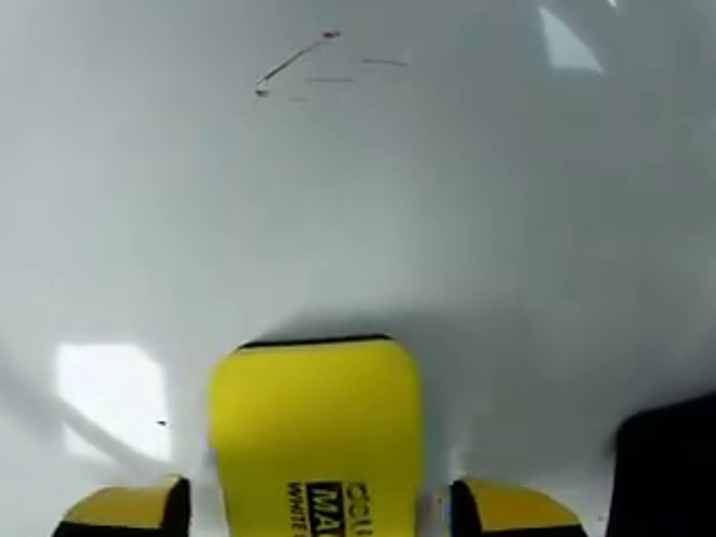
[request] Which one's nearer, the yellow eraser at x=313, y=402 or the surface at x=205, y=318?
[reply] The yellow eraser at x=313, y=402
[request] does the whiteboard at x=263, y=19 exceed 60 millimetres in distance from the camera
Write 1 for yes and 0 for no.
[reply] 1
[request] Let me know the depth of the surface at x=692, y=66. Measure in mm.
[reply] 146 millimetres
